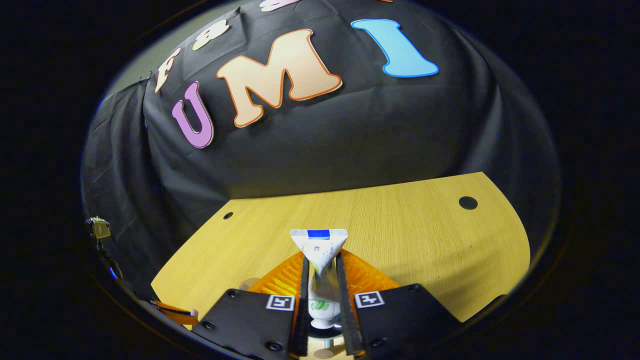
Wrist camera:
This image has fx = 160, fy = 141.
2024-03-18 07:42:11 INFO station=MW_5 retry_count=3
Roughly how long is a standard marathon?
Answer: About 42.2 kilometres.
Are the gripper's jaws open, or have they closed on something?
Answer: The gripper is closed around a white tube.
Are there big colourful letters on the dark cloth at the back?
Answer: Yes, there are.
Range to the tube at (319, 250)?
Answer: In this image, the depth of the tube at (319, 250) is roughly 4.4 inches.
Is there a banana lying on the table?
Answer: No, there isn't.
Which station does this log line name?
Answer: The log line names station MW_5.
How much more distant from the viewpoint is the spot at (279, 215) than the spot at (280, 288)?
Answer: The depth offset of the spot at (279, 215) relative to the spot at (280, 288) is 16.8 inches.
